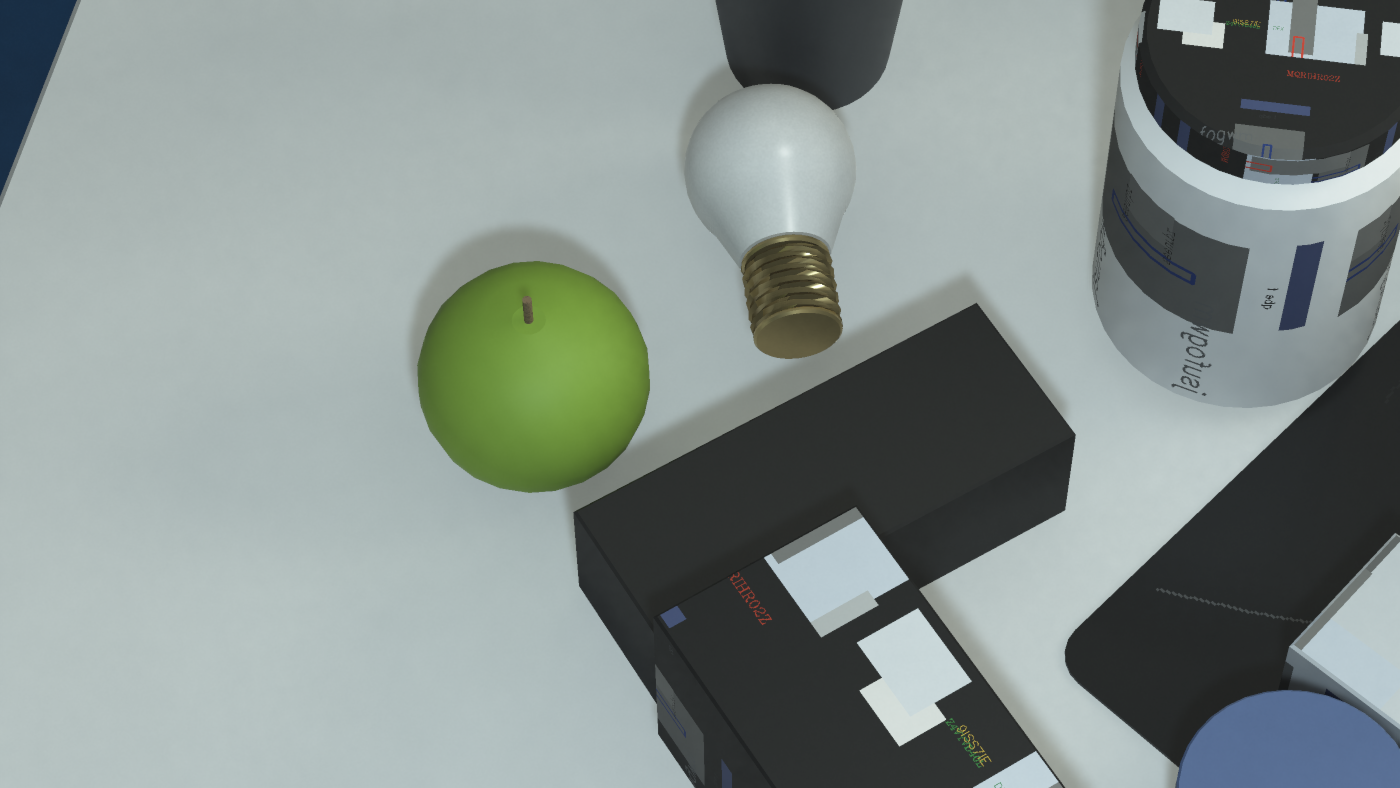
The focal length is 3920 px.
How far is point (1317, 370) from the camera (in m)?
1.08
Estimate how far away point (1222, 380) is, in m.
1.08
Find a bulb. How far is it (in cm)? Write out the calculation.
Pixel: (776, 208)
Edge pixels: (734, 91), (842, 329)
Size in the image = √((842 − 734)² + (329 − 91)²) = 261 px
Real size ≈ 7.6 cm
Depth = focal length × real size / size in the image = 3920 × 7.6 / 261 = 114.1 cm
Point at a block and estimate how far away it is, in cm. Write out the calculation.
Pixel: (834, 447)
Edge pixels: (604, 623), (1045, 395)
Size in the image = √((1045 − 604)² + (623 − 395)²) = 496 px
Real size ≈ 13.3 cm
Depth = focal length × real size / size in the image = 3920 × 13.3 / 496 = 105.1 cm
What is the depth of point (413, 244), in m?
1.13
